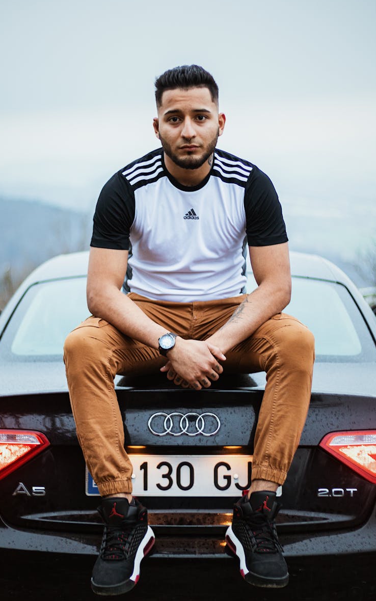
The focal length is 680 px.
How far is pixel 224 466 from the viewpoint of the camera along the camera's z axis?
80.6 inches

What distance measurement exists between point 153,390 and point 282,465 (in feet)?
1.46

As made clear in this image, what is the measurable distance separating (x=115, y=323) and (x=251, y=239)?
64cm

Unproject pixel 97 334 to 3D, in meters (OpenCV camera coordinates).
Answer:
(-0.31, 0.12, 2.29)

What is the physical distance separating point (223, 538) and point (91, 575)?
1.32 feet

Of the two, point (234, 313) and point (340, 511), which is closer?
point (340, 511)

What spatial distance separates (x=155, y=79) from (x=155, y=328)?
1119 mm

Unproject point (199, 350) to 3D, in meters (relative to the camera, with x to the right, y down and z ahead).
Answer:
(0.04, 0.17, 2.29)

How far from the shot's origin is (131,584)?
1.94 m

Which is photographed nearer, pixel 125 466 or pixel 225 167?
pixel 125 466

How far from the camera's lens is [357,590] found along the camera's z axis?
201 centimetres

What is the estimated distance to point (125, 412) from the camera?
82.1 inches

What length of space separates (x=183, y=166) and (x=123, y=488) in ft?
4.17

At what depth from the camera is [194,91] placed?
2.69 meters

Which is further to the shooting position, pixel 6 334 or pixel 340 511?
pixel 6 334

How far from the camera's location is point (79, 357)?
7.11ft

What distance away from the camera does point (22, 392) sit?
2111 millimetres

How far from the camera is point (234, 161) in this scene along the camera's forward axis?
2.76m

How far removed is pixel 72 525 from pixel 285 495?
0.65 metres

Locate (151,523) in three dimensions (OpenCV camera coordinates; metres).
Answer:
(-0.11, 0.67, 2.04)

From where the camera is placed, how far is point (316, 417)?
2.09m
